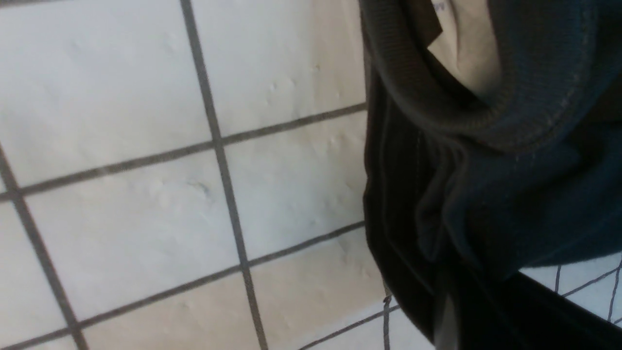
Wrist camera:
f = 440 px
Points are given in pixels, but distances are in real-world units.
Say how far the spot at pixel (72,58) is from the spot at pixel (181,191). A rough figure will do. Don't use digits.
four centimetres

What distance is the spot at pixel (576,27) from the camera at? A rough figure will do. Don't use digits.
eight centimetres

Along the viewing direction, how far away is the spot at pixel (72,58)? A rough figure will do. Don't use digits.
ten centimetres

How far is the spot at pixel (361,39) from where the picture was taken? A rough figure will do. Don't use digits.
twelve centimetres

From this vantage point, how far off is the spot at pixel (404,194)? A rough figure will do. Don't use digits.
thirteen centimetres

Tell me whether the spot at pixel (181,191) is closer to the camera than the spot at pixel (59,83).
no

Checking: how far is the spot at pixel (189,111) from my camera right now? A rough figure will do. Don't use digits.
eleven centimetres

